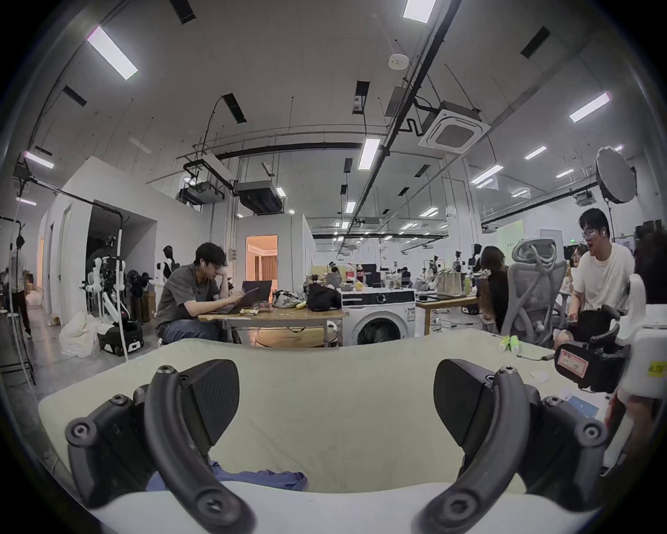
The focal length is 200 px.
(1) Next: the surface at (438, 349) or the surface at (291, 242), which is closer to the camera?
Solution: surface at (438, 349)
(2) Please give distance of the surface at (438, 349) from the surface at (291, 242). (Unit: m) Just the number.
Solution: 5.98
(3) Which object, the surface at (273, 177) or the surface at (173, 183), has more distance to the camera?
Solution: surface at (273, 177)
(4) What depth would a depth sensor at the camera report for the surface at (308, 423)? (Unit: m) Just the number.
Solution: 0.43
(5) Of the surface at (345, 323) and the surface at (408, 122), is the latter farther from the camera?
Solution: Yes
